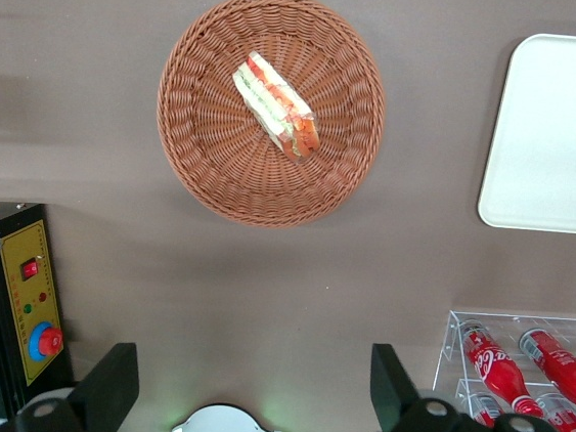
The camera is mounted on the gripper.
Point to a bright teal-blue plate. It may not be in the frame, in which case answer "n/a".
n/a

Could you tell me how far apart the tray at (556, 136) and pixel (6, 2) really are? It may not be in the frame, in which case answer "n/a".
Estimated: 774 millimetres.

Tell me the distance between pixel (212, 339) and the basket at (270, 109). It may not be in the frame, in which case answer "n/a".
It comes to 409 millimetres.

